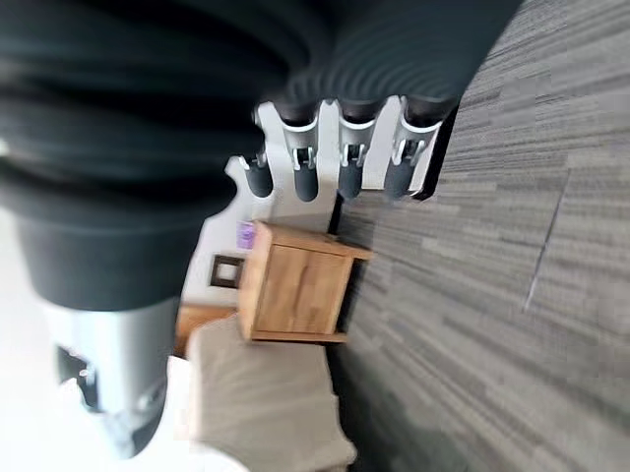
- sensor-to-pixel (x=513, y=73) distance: 771 mm
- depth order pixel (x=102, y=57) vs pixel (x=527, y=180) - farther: Pixel (x=527, y=180)
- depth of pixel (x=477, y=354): 737 mm
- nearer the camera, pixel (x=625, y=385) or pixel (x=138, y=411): Pixel (x=138, y=411)
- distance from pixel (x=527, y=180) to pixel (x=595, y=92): 194 mm
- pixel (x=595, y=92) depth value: 600 mm
